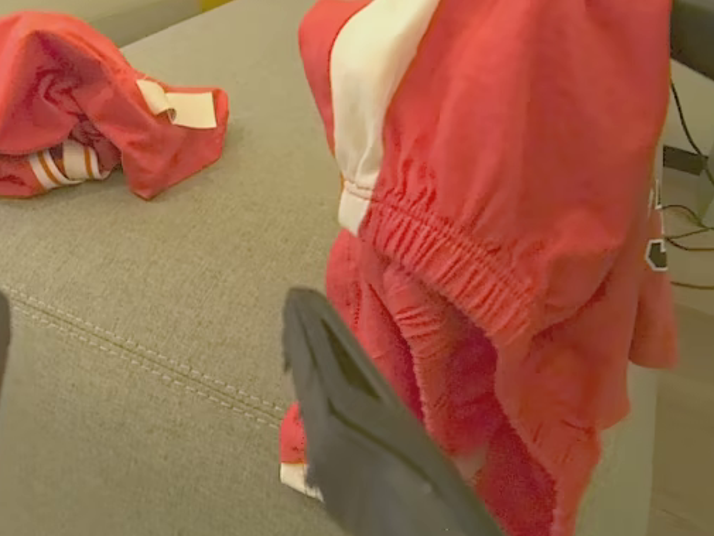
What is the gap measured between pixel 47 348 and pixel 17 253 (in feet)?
0.216

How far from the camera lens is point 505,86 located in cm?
19.2

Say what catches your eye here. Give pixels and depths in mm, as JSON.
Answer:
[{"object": "clothing", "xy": [54, 102], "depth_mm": 390}]

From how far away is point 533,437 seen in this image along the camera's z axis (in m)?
0.228

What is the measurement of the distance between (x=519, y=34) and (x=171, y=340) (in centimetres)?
23.7

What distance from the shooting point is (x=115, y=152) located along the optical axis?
1.378ft

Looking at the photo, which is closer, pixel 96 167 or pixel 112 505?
pixel 112 505

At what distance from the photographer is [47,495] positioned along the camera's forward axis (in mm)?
386

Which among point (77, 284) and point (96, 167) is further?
point (96, 167)

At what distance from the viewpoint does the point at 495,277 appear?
203 millimetres

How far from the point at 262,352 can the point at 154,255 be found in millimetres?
88

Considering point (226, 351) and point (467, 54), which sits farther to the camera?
point (226, 351)

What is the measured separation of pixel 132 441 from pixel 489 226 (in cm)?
23.5

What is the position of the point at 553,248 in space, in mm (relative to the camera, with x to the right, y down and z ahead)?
(50, -6, 203)

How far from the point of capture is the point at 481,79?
0.640 feet

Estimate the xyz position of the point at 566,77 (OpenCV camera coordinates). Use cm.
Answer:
(5.3, -5.0, 19.7)

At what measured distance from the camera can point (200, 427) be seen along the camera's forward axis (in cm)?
34.4

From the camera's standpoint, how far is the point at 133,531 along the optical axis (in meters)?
0.369
